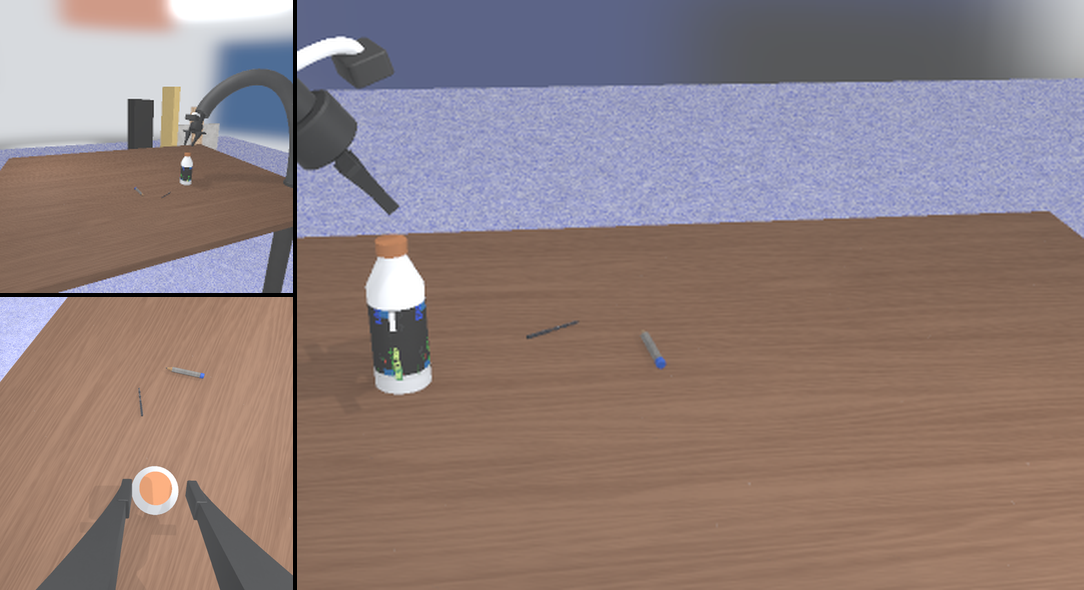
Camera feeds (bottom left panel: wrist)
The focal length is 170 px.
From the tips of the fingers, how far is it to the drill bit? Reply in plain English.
Distance from the claw tips to the drill bit is estimated at 26.1 cm.
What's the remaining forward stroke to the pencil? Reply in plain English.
Measured along the approach axis, the fingertips are short of the pencil by 29.6 cm.
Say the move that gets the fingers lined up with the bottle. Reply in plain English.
To face the bottle head-on, the hand should translate 0.1 cm to the left and 2.4 cm down.
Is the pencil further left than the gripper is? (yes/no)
no
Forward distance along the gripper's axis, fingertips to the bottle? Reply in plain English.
The approach depth from the fingertips to the bottle is about 3.1 cm.
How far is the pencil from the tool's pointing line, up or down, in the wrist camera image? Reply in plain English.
In the wrist view, the vertical jog that puts the tool tip in line with the pencil is 9.0 cm up.
